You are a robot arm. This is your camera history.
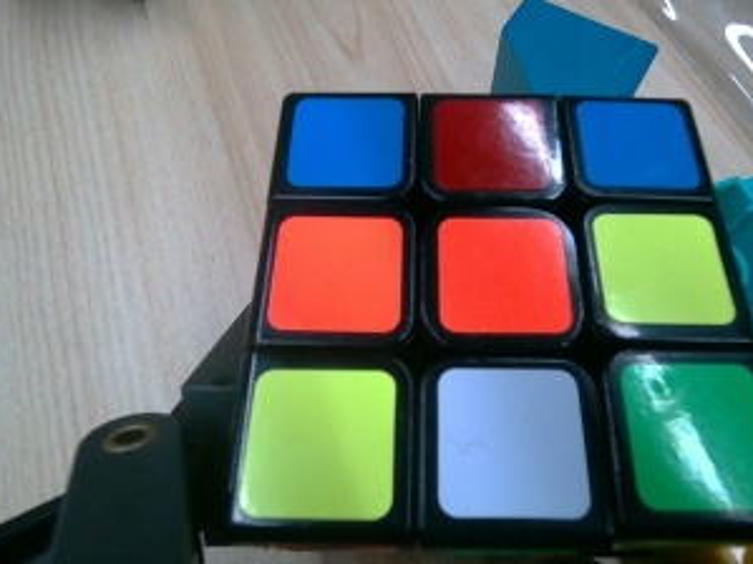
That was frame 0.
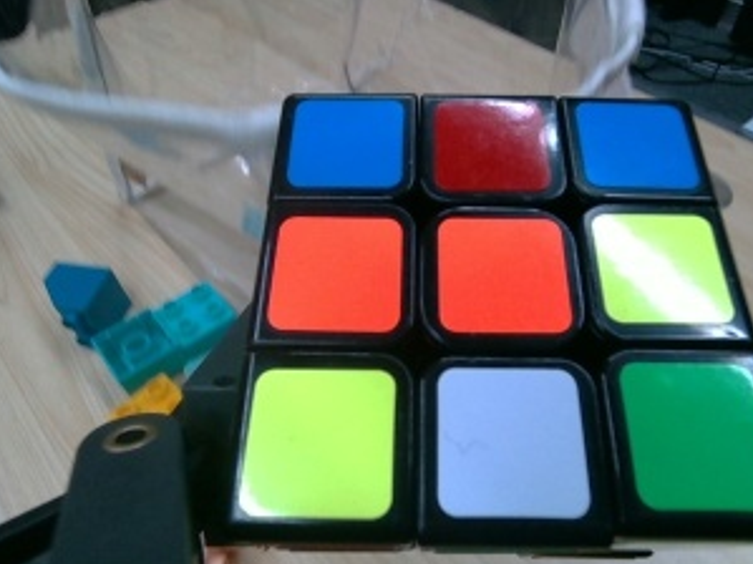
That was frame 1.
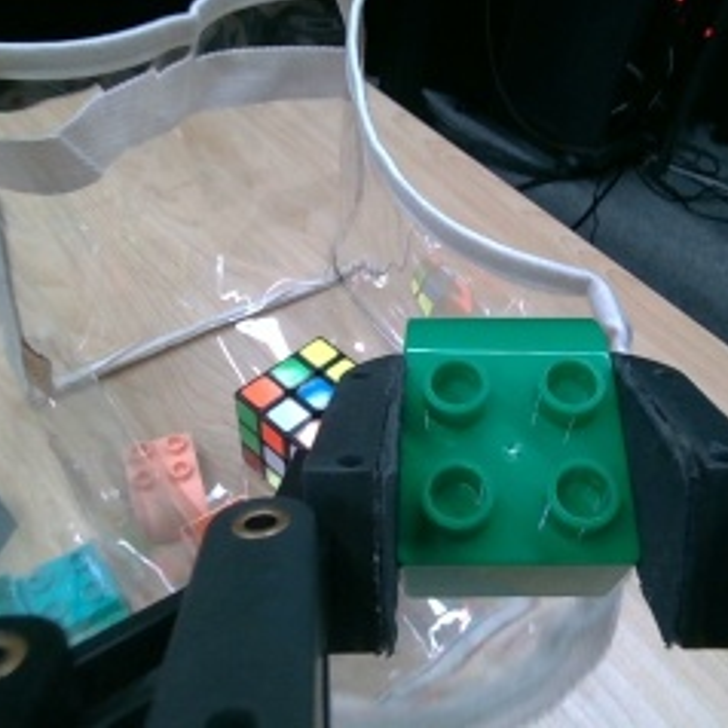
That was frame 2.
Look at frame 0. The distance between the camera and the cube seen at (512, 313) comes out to 0.069 metres.
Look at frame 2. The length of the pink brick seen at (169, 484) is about 0.053 metres.
